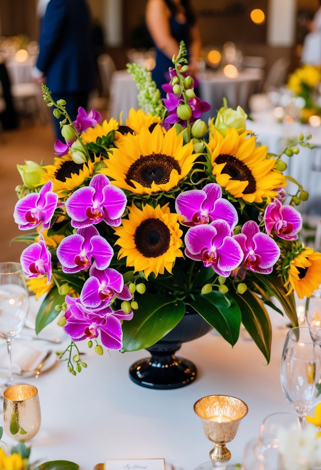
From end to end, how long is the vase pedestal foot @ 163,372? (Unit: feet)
~0.4 ft
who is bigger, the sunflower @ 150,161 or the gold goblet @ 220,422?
the sunflower
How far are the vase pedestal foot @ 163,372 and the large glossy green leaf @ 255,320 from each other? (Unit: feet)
~0.7 ft
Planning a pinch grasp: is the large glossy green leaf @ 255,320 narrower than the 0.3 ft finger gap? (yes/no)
yes
